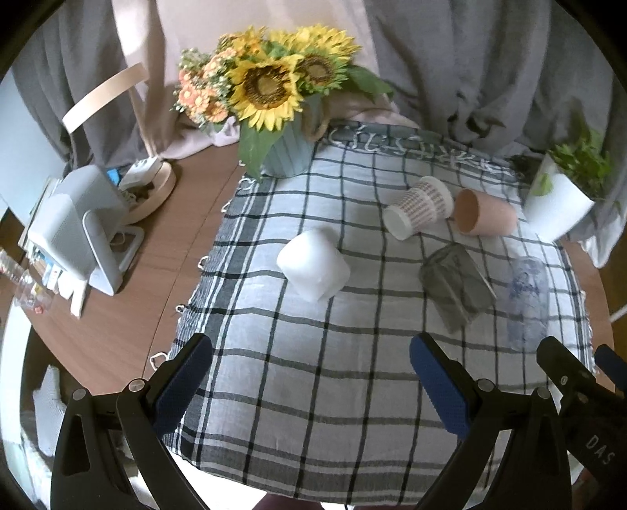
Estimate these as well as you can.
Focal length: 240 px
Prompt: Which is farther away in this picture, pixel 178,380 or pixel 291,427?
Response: pixel 291,427

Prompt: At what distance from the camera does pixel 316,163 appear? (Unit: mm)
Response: ~436 mm

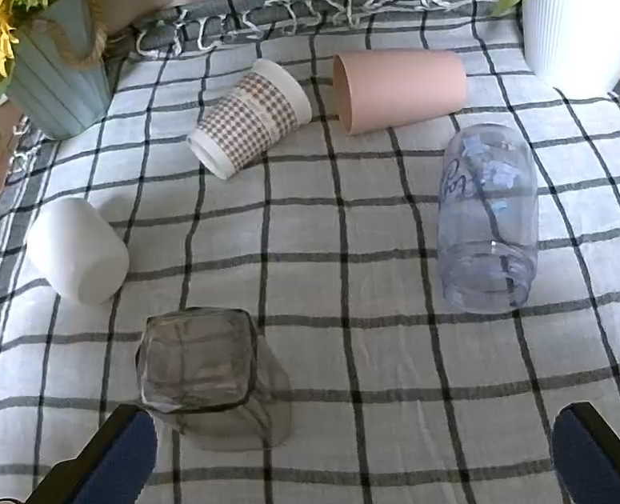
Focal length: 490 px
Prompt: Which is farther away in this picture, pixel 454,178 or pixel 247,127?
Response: pixel 247,127

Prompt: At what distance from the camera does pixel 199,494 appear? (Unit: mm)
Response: ~276 mm

